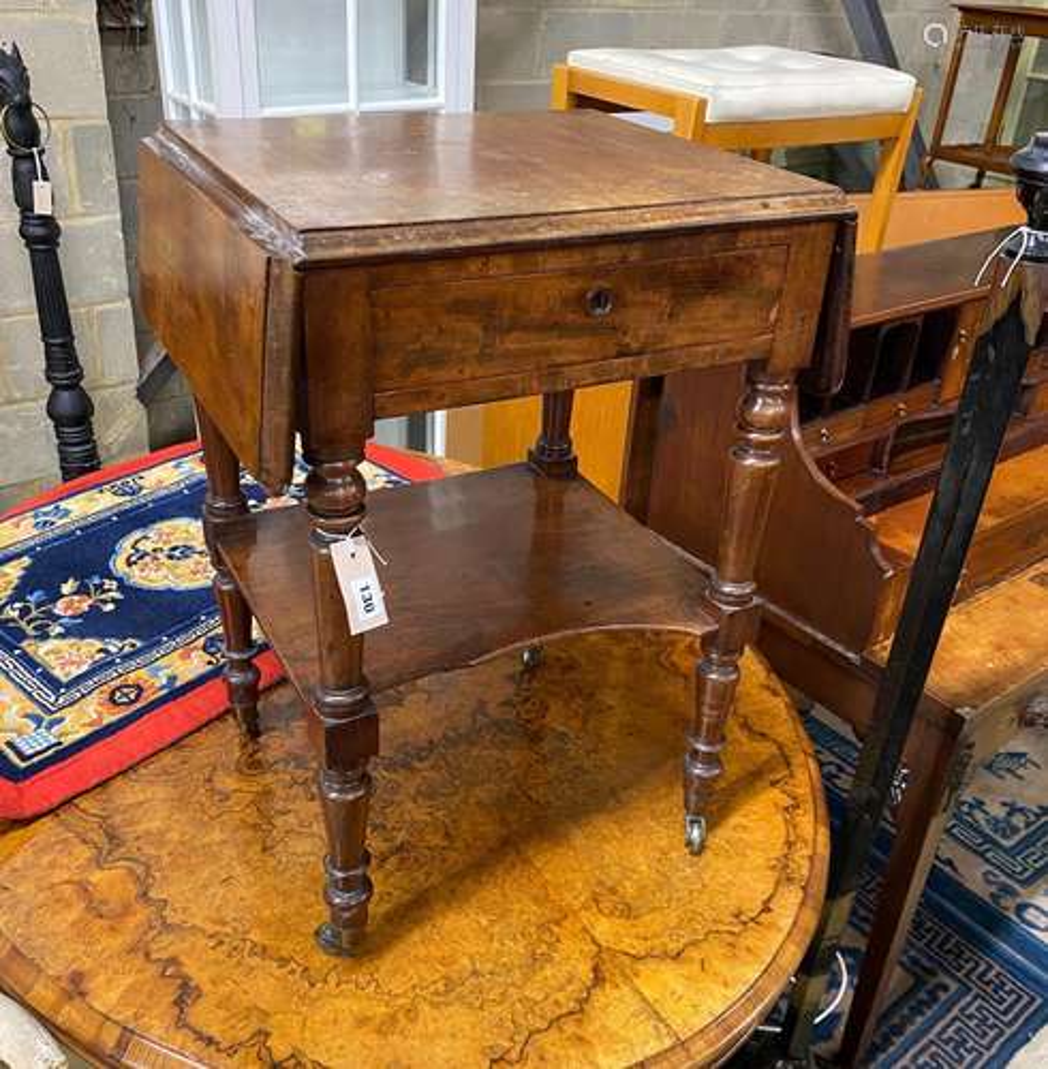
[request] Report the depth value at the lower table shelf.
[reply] About 1.66 metres.
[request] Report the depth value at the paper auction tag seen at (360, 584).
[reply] About 1.34 metres.
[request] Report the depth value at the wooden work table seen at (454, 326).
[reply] About 1.31 metres.
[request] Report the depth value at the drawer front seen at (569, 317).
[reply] About 1.35 metres.
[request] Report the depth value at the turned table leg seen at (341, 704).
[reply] About 1.40 metres.
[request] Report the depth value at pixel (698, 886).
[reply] About 1.66 metres.
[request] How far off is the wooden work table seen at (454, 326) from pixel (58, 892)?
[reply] About 0.71 metres.
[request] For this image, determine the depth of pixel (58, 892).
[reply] About 1.59 metres.
